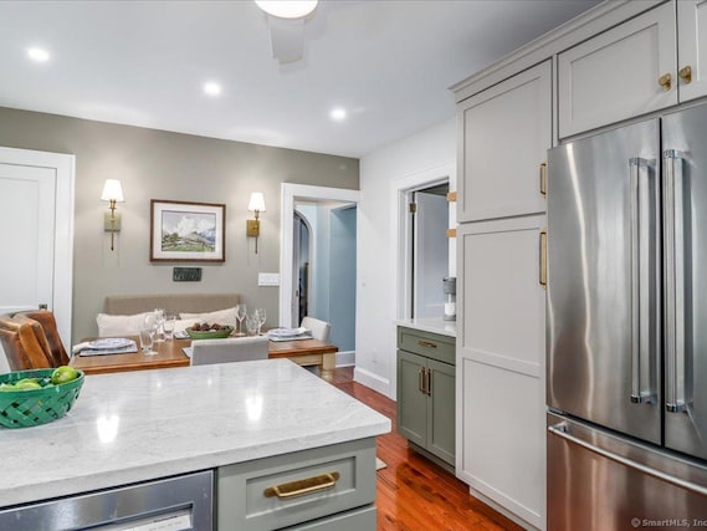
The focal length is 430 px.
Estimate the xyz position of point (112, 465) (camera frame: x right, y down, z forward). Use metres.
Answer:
(-0.45, 0.37, 0.79)

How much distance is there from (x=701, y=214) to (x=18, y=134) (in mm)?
4362

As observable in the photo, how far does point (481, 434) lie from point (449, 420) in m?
0.33

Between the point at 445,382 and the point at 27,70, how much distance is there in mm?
3319

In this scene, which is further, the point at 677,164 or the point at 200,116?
the point at 200,116

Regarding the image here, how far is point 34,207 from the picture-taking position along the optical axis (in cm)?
341

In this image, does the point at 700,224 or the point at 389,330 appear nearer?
the point at 700,224

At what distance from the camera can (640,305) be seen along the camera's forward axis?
4.82ft

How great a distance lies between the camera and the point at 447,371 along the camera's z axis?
2.59 meters

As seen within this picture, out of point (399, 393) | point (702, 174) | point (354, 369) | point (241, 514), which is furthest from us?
point (354, 369)

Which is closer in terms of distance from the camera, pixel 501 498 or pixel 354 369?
pixel 501 498

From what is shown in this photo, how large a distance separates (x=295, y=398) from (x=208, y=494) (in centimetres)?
39

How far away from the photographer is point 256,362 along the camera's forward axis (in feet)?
5.53

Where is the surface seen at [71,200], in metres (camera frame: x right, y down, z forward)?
(-2.37, -0.54, 3.52)

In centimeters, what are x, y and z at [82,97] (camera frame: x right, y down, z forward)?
(-202, -125, 314)

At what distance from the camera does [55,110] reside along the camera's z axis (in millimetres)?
3383

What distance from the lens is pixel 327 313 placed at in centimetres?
559

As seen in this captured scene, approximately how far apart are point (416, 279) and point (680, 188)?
9.25 ft

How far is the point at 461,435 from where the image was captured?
2.40 m

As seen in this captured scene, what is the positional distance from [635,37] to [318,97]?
2.08m

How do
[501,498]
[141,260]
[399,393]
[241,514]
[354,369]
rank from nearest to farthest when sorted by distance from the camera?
[241,514] → [501,498] → [399,393] → [141,260] → [354,369]

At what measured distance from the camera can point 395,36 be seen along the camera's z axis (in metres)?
2.34

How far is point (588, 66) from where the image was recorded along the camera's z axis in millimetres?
1746
